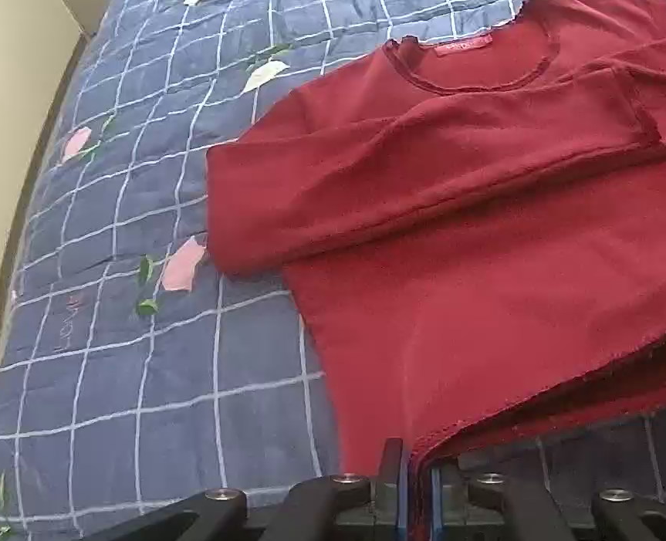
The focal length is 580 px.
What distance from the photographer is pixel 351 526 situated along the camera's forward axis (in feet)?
0.311

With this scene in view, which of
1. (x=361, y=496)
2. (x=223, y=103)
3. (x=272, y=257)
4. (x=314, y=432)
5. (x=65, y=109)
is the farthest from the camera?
(x=65, y=109)

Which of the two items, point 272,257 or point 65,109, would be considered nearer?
point 272,257

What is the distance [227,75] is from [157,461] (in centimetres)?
40.9

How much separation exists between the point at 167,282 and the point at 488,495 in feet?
1.318

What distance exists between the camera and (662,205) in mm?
353

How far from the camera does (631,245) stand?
0.341 meters

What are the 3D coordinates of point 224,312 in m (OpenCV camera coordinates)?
(-0.082, 0.031, 0.427)

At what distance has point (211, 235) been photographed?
44.6 centimetres

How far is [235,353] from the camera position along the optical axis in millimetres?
405

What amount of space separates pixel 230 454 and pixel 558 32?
0.457m

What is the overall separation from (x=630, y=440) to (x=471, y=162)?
0.229 metres

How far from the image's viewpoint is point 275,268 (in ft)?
1.395

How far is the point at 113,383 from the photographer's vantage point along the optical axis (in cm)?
42.7

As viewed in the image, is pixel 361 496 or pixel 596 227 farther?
pixel 596 227

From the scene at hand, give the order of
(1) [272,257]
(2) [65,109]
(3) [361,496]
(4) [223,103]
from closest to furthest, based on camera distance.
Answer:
(3) [361,496], (1) [272,257], (4) [223,103], (2) [65,109]

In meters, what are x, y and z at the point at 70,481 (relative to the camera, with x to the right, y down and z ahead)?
(-0.206, 0.155, 0.389)

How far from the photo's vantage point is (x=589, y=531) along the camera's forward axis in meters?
0.083

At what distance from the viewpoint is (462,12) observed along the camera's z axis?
0.553m

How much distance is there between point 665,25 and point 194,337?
49.7 centimetres

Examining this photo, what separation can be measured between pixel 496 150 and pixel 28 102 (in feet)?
5.395

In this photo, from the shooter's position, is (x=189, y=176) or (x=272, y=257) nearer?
(x=272, y=257)

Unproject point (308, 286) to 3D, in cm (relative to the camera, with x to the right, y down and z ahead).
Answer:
(-1.7, 1.1, 40.4)
